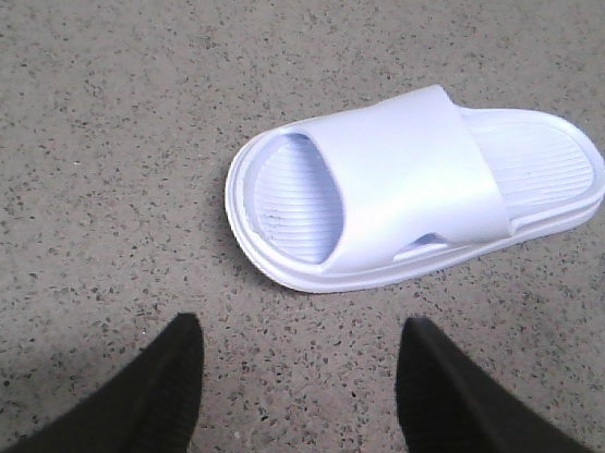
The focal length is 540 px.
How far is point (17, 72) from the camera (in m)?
0.281
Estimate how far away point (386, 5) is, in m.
0.396
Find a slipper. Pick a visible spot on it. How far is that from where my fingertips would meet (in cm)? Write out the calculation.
Where the fingertips would meet: pixel (304, 353), depth ≈ 11.6 cm
Slipper: pixel (400, 188), depth ≈ 24.6 cm
Forward = object depth − fingertip depth = 24.6 − 11.6 = 13.0 cm
Right of the fingertips ≈ 4.4 cm
Down from the fingertips ≈ -3.8 cm
Total distance = √(forward² + right² + down²) = √(13.0² + 4.4² + (-3.8)²) = 14.2 cm
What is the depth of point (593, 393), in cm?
28.2
